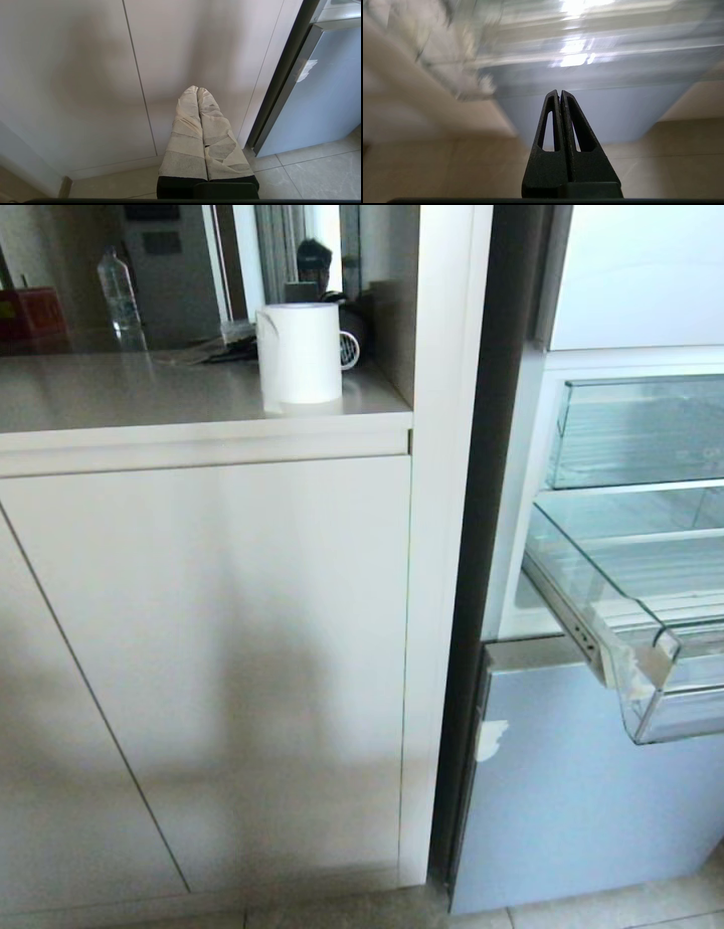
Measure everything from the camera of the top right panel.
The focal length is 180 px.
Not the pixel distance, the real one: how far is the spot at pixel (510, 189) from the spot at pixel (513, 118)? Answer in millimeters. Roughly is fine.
444

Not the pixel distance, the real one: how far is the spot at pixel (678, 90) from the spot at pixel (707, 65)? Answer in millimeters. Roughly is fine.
121

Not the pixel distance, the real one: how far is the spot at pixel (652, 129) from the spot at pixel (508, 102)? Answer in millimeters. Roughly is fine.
815

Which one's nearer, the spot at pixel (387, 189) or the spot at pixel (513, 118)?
spot at pixel (513, 118)

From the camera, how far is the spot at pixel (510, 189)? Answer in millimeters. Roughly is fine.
932

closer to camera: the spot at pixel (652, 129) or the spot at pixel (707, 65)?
spot at pixel (707, 65)

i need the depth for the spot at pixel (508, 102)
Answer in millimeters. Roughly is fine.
618

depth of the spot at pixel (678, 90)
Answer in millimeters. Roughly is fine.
594

